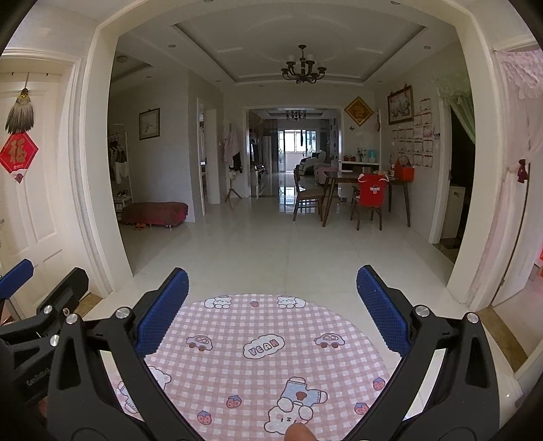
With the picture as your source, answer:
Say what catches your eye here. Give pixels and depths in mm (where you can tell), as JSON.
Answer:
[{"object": "dark red bench", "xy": [154, 212], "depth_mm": 3186}, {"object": "white tiled floor", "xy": [272, 244], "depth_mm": 2566}, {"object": "curtained doorway", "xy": [509, 170]}]

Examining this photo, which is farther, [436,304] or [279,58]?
[279,58]

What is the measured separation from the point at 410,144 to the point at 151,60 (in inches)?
167.38

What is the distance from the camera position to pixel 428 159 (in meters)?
2.29

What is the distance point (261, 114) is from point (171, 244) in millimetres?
4062

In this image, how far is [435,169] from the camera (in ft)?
7.02

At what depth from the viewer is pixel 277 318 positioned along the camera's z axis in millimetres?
491

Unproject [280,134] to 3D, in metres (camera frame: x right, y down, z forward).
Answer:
(0.181, -2.042, 5.398)

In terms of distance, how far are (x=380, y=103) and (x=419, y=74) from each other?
168.1cm

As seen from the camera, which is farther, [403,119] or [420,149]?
[403,119]

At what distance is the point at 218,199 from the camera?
4.59m

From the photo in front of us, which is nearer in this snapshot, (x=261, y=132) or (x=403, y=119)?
(x=403, y=119)

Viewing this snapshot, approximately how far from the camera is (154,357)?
334 millimetres

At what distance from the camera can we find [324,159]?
5.35 meters

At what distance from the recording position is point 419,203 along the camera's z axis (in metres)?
2.61

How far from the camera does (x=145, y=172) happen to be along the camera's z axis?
334.5cm

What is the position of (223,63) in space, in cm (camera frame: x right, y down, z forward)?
(-88.9, -264.1, 301.7)

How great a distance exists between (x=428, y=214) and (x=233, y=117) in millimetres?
4387
